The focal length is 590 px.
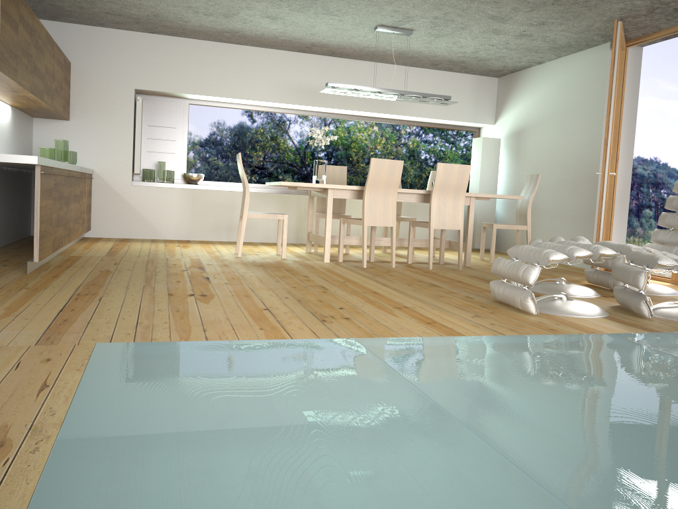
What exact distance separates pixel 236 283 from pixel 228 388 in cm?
220

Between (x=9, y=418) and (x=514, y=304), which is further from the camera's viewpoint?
(x=514, y=304)

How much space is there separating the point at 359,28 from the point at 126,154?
3.10 m

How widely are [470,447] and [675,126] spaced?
822 inches

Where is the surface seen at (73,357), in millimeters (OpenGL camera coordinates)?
(-984, -448, -2178)

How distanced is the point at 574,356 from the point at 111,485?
80.3 inches

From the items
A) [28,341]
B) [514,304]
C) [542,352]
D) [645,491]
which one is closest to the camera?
[645,491]

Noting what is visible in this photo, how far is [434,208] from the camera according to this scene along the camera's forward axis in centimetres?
563

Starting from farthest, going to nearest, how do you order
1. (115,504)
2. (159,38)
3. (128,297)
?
(159,38) → (128,297) → (115,504)

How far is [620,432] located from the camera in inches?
68.4

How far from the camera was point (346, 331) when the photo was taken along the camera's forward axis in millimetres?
2838

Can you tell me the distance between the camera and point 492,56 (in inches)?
282

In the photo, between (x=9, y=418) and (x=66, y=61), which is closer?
(x=9, y=418)

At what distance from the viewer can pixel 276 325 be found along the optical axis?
288cm

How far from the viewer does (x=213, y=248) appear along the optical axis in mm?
6420

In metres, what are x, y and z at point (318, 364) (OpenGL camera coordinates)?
(-0.08, -0.49, -2.26)

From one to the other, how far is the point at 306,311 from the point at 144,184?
452cm

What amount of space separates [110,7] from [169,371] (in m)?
5.18

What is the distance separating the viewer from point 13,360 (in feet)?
6.88

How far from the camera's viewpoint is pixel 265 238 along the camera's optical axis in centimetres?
757

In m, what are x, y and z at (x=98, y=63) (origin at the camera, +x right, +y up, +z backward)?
(-2.80, 2.02, -6.84)

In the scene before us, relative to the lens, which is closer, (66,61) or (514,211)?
(66,61)

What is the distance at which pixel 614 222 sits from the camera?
21.2ft
